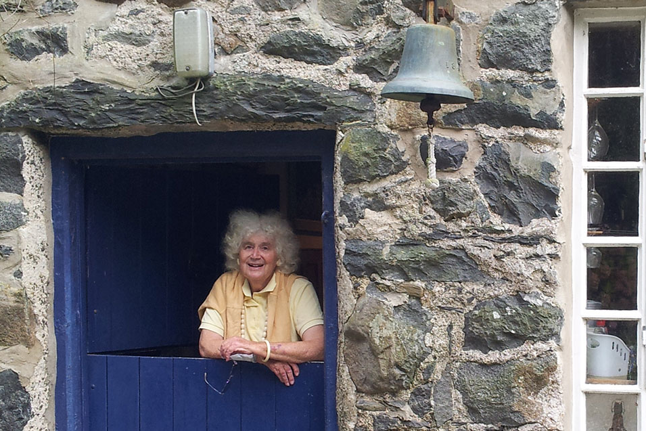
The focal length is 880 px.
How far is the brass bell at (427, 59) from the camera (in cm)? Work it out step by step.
Edges: (380, 93), (473, 93)
Real size: about 28.1 cm
Size in pixels = 473 - 380 = 93 px
Depth = focal length * real size / size in pixels = 880 * 28.1 / 93 = 265.9 cm
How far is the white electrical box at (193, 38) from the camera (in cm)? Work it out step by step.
Edges: (192, 7), (195, 78)
Real size: about 24.1 cm
Size in pixels = sqrt((195 - 192)^2 + (78 - 7)^2) = 71 px
Depth = focal length * real size / size in pixels = 880 * 24.1 / 71 = 298.7 cm
